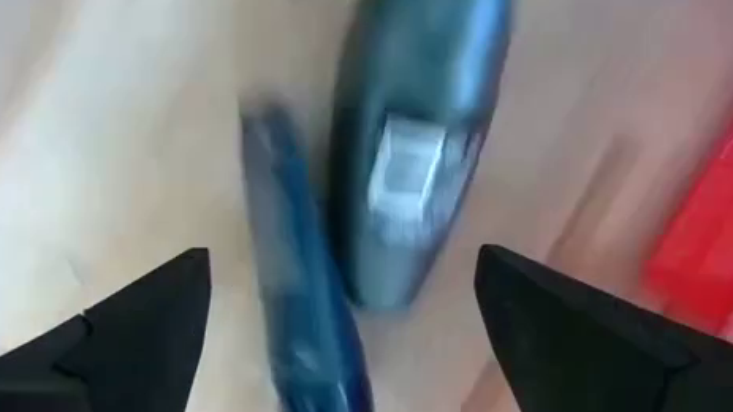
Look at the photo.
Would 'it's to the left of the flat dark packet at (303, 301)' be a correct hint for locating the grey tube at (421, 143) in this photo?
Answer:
No.
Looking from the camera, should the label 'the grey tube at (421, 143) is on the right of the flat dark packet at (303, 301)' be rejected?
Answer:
No.
